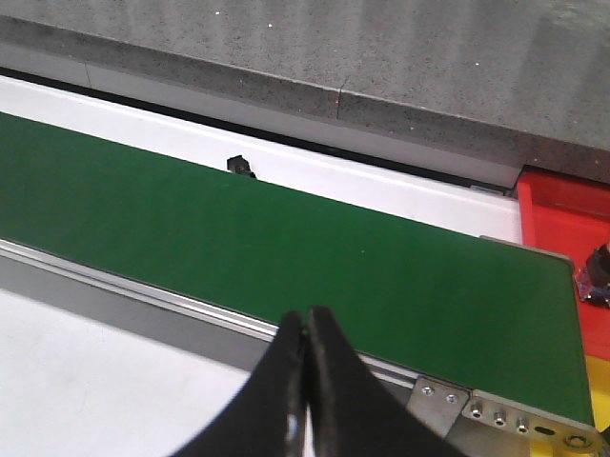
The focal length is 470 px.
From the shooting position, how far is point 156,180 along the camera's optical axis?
42.8cm

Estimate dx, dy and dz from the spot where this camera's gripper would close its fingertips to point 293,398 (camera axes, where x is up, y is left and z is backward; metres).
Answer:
(0.003, 0.004, 0.040)

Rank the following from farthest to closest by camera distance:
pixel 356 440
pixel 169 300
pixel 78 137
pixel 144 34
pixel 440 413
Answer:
1. pixel 144 34
2. pixel 78 137
3. pixel 169 300
4. pixel 440 413
5. pixel 356 440

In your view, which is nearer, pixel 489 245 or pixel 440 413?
pixel 440 413

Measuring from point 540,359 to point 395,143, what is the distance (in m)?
0.32

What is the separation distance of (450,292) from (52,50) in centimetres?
59.8

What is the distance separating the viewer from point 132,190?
416 millimetres

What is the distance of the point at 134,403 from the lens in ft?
1.13

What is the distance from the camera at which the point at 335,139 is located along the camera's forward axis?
59.8cm

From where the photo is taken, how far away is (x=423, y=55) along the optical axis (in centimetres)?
63.0

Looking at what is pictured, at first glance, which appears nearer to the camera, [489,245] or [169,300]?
[169,300]

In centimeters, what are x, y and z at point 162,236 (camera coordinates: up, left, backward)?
(-1.5, 11.2, -37.6)

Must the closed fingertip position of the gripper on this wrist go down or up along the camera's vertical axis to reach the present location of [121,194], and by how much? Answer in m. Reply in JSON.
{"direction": "up", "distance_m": 0.052}

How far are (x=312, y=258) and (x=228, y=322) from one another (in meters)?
0.08

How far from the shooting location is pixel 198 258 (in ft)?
1.19

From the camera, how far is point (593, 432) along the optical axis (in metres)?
0.28

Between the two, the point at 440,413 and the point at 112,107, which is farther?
the point at 112,107

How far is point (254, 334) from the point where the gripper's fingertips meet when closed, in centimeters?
22.6

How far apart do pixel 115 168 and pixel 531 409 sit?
0.38 metres

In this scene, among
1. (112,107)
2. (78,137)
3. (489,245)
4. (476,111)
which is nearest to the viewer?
(489,245)

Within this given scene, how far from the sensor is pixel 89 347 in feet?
1.23

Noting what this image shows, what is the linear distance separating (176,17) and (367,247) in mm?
469

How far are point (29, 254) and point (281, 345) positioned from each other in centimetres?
33.9

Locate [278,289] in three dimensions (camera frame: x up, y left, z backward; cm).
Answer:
(-5.3, 1.7, -34.5)

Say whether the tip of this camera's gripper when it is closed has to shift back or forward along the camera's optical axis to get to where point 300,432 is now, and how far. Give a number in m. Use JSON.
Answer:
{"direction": "back", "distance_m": 0.051}

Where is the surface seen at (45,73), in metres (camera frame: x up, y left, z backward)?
(0.206, 0.368, -0.679)

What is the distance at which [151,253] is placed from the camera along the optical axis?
0.36m
